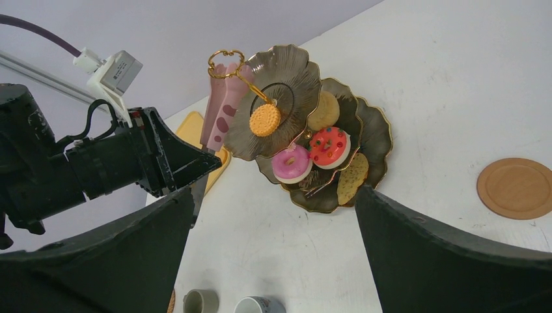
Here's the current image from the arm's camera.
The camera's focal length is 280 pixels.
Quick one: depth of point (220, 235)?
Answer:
27.6 in
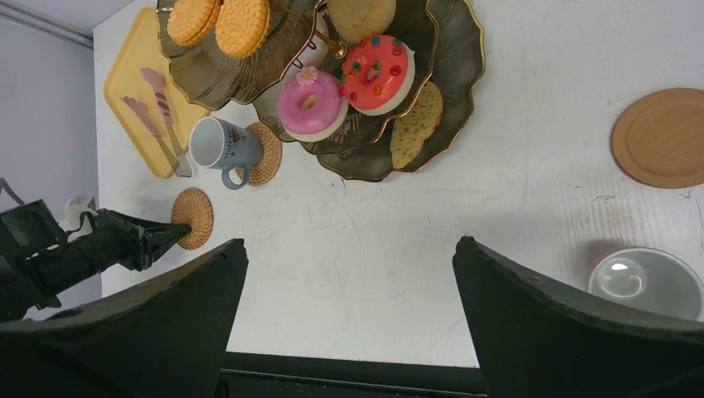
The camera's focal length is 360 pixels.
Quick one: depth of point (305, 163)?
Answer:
20.1 in
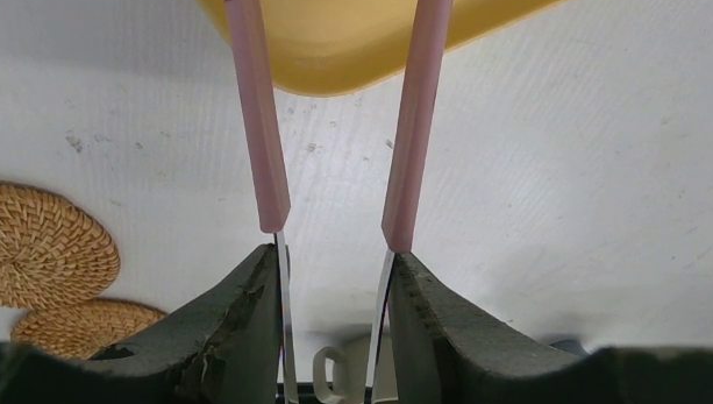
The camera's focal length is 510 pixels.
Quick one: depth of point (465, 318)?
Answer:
3.5 in
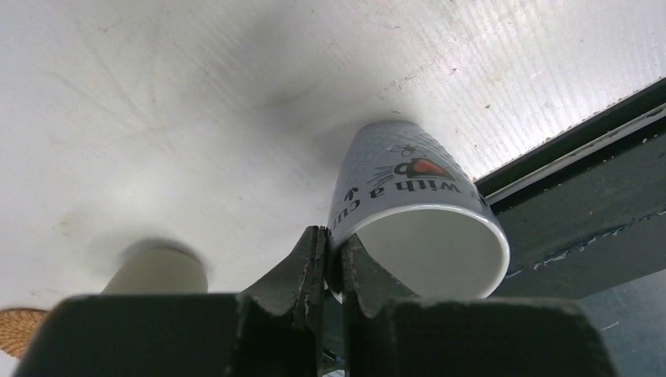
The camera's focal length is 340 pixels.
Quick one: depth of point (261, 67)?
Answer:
6.6 in
